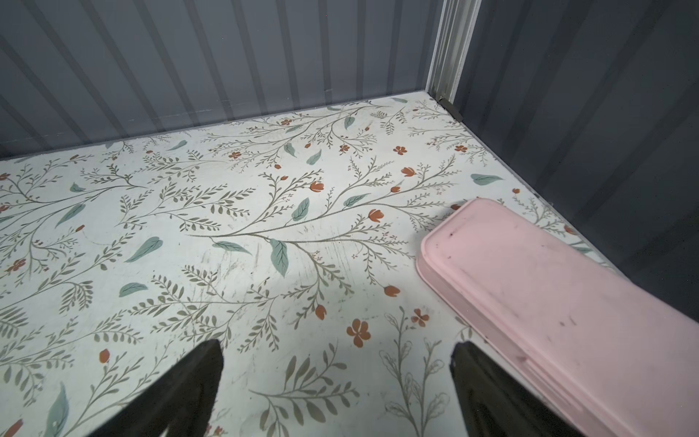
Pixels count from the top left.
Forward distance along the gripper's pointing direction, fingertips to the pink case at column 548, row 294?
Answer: The along-axis distance from the fingertips to the pink case at column 548, row 294 works out to 5.9 cm.
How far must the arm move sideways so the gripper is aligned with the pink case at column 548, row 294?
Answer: Relative to the jaws, the side-to-side position of the pink case at column 548, row 294 is 13.6 cm to the right.
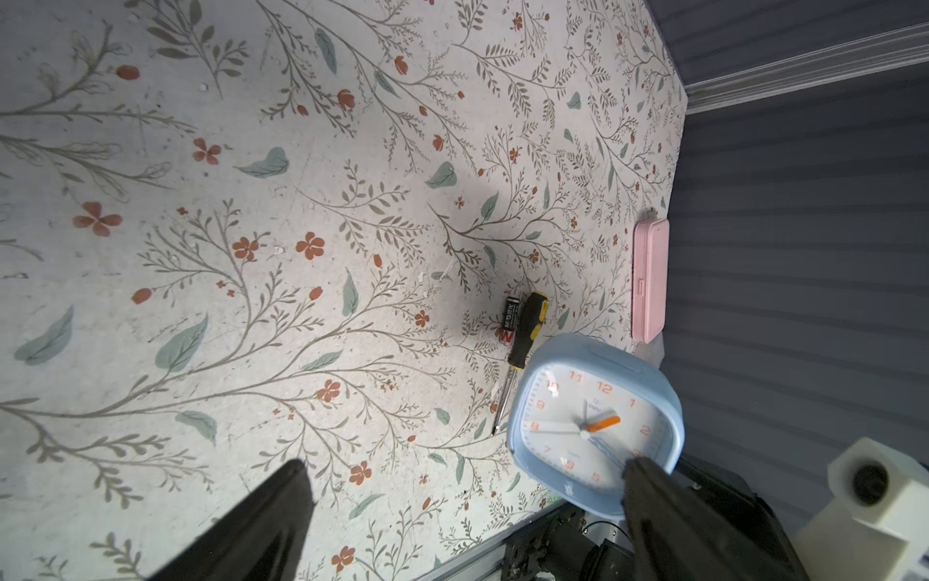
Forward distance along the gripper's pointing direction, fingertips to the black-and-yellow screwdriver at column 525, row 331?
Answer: The along-axis distance from the fingertips to the black-and-yellow screwdriver at column 525, row 331 works out to 22.6 cm.
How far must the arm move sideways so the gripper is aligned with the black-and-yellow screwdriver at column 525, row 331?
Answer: Relative to the jaws, the side-to-side position of the black-and-yellow screwdriver at column 525, row 331 is 6.6 cm to the right.
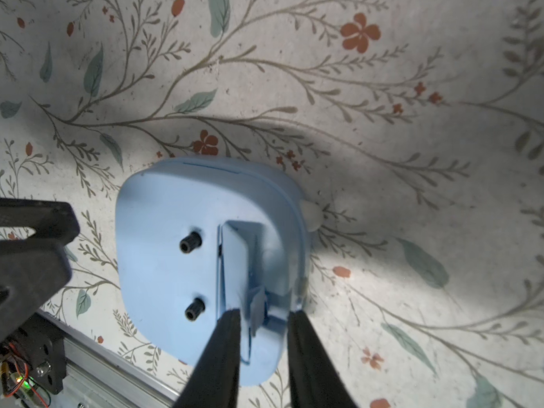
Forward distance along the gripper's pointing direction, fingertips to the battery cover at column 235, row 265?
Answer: The along-axis distance from the fingertips to the battery cover at column 235, row 265 works out to 1.4 cm.
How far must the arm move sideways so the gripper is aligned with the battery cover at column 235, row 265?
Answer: Relative to the jaws, the side-to-side position of the battery cover at column 235, row 265 is 1.3 cm to the left.
